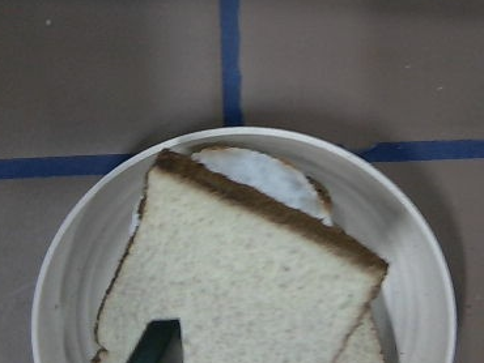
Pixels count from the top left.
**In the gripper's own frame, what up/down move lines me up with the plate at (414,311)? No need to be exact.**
0.06 m down.

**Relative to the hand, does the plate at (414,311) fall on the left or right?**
Right.

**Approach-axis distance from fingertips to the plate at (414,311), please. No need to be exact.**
0.14 m.

